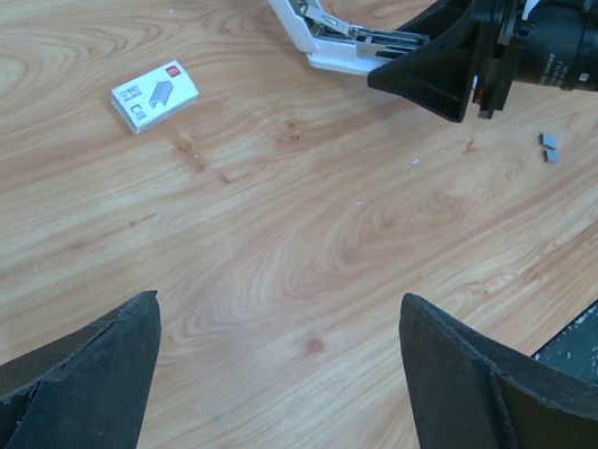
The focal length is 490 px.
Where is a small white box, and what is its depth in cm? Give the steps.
Pixel: (160, 93)
Edge pixels: (121, 114), (189, 75)
Span in pixels = sqrt((189 - 121)^2 + (114 - 75)^2) = 78 px
True span: about 5.6 cm
Depth = focal length * true span / span in pixels = 490 * 5.6 / 78 = 35.2 cm
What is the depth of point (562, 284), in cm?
49.6
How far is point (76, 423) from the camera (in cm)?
8.7
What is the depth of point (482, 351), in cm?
9.9
